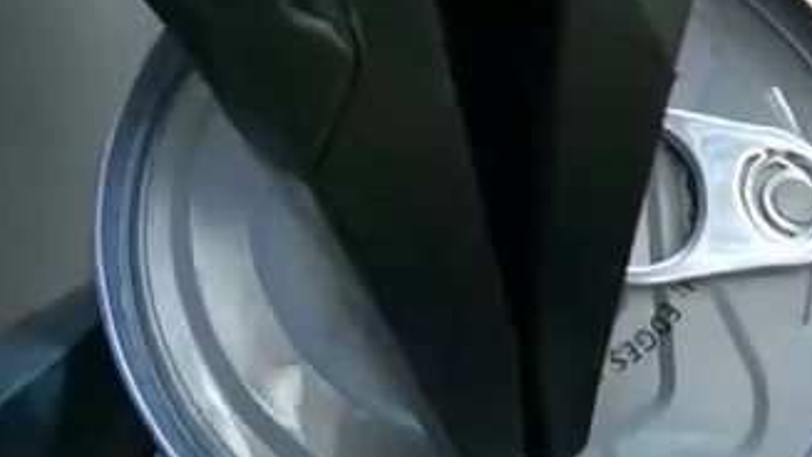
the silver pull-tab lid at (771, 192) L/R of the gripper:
right
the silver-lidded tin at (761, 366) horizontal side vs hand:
right
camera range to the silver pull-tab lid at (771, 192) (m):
0.086
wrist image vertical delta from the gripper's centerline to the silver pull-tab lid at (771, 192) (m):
up 0.022
